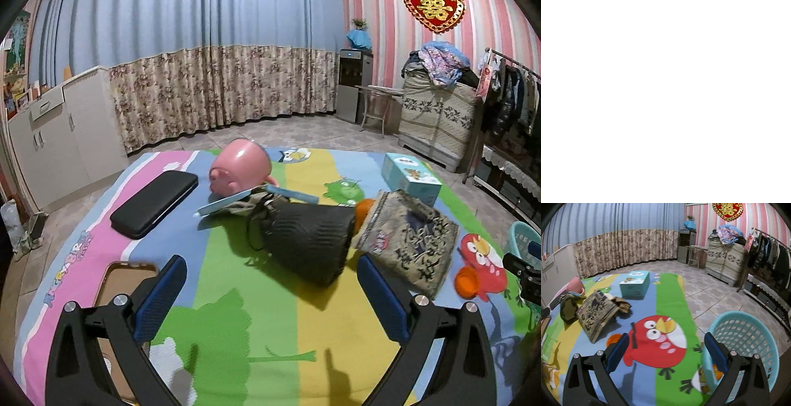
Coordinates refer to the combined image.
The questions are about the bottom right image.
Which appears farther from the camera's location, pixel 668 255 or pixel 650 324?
pixel 668 255

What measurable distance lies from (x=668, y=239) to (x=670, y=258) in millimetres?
597

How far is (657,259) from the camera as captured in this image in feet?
8.764

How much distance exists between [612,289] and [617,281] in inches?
2.56

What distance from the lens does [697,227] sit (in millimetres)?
1931

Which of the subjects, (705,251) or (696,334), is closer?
(696,334)

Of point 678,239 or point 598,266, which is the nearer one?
point 598,266

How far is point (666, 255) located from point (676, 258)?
16.46 inches

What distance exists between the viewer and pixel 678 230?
2210 millimetres

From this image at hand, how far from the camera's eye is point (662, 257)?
2561mm

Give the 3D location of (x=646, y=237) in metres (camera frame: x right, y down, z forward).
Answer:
(-0.519, -1.727, 1.969)

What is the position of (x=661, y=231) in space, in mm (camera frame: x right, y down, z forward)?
(-129, -2007, 2040)

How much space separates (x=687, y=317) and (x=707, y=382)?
149 millimetres

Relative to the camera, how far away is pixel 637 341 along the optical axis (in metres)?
0.163

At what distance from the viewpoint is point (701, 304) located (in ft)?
3.512

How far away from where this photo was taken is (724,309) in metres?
1.011

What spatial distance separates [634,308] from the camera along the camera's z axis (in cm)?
23.4

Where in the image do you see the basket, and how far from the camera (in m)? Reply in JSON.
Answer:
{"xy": [744, 327], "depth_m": 0.219}
